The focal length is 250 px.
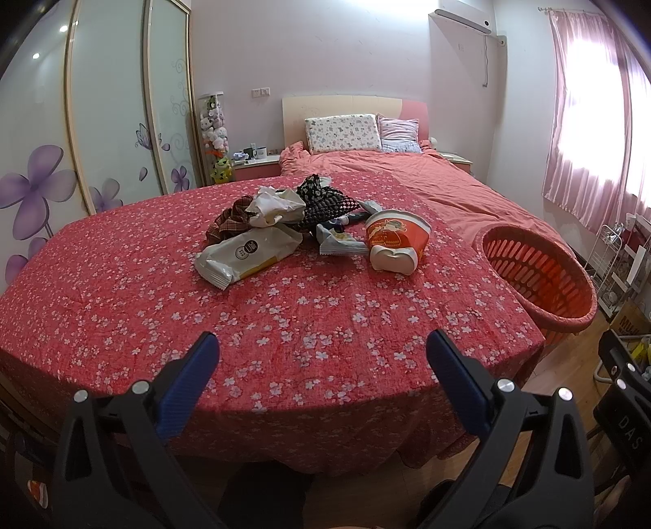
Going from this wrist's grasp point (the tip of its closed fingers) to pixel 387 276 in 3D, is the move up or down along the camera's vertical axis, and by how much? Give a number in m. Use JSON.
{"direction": "up", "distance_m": 0.024}

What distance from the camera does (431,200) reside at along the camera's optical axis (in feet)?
3.789

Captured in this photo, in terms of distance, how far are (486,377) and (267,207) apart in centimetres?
24.2

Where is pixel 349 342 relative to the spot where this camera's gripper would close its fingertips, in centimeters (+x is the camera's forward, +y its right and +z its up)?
(7.9, 2.2, -3.0)

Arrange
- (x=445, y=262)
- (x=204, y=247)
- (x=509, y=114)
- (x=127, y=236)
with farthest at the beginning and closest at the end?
(x=509, y=114) → (x=127, y=236) → (x=204, y=247) → (x=445, y=262)

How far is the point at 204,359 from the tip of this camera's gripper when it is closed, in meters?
0.063

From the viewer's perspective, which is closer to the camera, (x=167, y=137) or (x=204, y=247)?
(x=204, y=247)

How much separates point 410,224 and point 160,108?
192.4 centimetres

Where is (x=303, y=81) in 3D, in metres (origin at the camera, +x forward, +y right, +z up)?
(1.865, -0.196, 1.722)

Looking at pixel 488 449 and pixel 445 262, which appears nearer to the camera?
pixel 488 449

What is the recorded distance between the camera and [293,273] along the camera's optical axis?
0.288 metres

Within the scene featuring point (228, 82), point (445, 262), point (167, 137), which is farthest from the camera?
point (228, 82)

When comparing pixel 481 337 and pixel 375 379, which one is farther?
pixel 481 337

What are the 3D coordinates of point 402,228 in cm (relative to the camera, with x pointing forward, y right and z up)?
(29.0, 9.4, 4.7)

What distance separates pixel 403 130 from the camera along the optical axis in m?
2.072

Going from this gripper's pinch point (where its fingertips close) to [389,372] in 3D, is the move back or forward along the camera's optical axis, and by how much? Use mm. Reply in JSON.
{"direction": "forward", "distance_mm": 52}

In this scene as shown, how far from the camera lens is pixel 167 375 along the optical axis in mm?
69

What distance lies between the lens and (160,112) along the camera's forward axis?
1.233 meters

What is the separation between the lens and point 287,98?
6.219 feet

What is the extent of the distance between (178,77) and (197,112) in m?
0.446

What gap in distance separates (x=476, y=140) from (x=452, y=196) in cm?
199.7

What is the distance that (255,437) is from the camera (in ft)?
0.596

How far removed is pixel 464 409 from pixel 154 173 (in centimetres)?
187.5

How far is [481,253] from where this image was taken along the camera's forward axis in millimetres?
330

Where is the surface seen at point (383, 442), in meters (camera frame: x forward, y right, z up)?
(0.225, 0.066, -0.197)

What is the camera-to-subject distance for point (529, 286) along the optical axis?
420 mm

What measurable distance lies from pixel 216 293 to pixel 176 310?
5.1 cm
